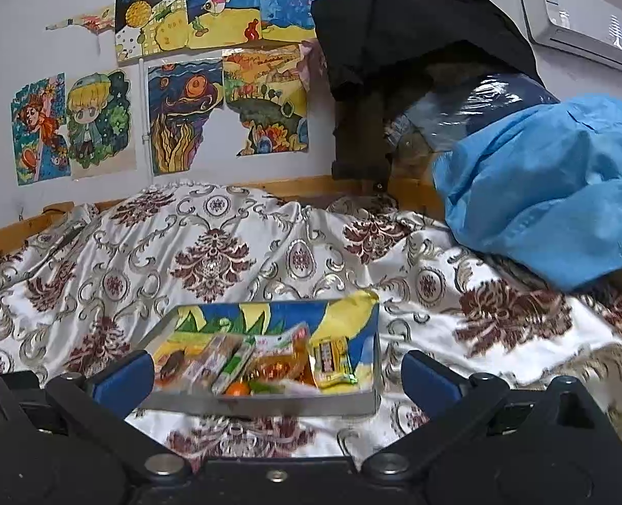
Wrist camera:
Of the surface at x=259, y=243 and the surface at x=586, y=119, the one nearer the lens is the surface at x=586, y=119.
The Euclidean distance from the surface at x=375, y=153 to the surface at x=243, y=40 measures 64 centimeters.
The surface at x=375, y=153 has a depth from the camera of 91 centimeters.
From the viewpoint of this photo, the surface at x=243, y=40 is 113 centimeters away.
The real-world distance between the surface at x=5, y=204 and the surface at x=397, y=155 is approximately 141 centimeters.
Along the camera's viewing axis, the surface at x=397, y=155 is 93 centimeters out.
